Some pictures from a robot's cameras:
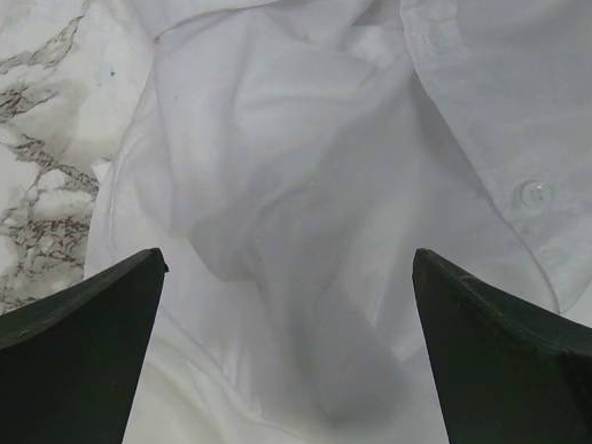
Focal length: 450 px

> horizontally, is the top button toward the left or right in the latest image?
right
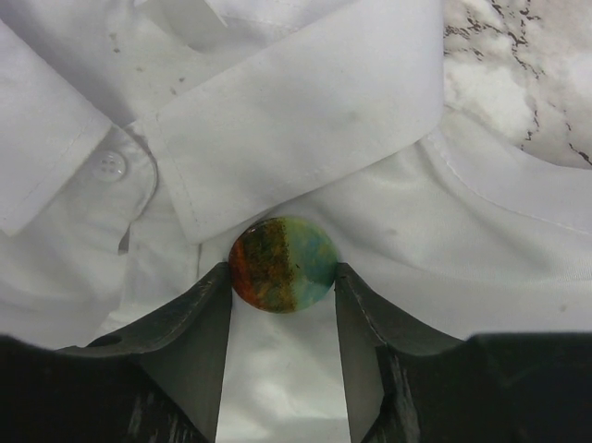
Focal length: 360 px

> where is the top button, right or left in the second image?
left
